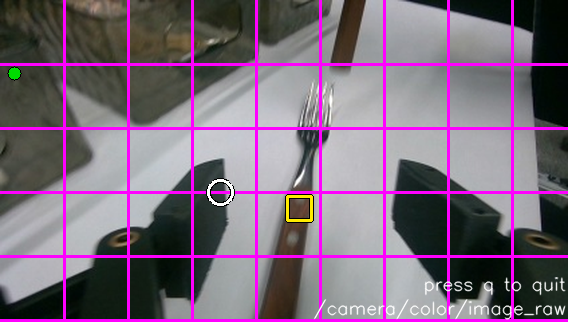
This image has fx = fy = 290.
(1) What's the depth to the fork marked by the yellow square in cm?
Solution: 16.5 cm
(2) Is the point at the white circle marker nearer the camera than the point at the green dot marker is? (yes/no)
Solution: Yes
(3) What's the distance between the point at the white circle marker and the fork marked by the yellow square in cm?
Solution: 7.9 cm
